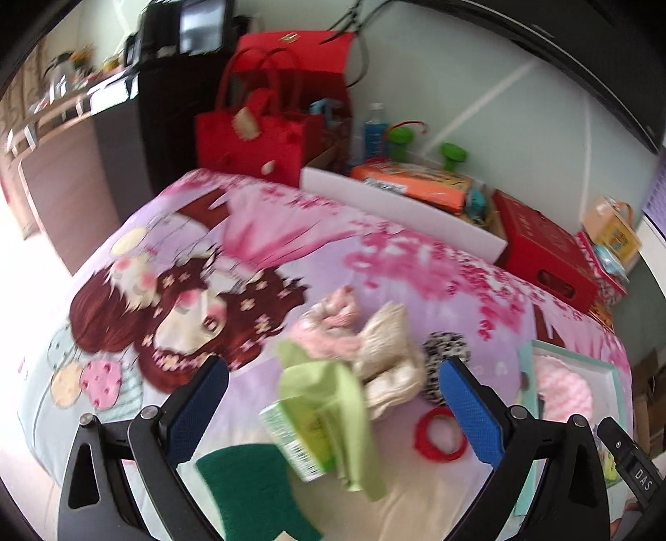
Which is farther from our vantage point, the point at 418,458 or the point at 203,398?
the point at 418,458

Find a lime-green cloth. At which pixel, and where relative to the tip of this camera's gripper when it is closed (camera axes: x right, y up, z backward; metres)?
(333, 400), offset (0.002, -0.063, -0.076)

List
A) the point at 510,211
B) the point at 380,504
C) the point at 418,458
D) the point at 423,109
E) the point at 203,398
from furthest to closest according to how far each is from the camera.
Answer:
the point at 423,109
the point at 510,211
the point at 418,458
the point at 380,504
the point at 203,398

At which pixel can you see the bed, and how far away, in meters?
[258, 217], 0.377 meters

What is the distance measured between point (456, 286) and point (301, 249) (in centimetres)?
23.0

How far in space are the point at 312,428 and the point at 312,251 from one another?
23.3cm

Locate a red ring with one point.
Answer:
(439, 437)

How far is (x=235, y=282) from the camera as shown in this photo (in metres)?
0.290

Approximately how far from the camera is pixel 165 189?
0.389m

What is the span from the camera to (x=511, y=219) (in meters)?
0.465

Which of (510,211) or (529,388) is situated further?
(510,211)

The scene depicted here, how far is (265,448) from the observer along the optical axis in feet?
0.517

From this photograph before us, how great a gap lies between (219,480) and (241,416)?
67 millimetres

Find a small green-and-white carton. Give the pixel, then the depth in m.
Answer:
[291,441], 0.154 m

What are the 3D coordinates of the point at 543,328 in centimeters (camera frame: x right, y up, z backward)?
(35.3, -7.1, -31.5)

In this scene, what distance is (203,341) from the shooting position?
23.6 cm

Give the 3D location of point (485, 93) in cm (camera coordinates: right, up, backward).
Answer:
(39.5, 49.6, -42.6)

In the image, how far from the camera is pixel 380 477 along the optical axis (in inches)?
6.04

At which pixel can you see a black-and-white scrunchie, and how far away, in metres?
[446,350], 0.229 metres

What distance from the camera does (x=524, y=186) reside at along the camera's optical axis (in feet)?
1.787

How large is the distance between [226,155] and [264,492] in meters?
0.597

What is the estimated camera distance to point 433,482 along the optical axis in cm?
17.2
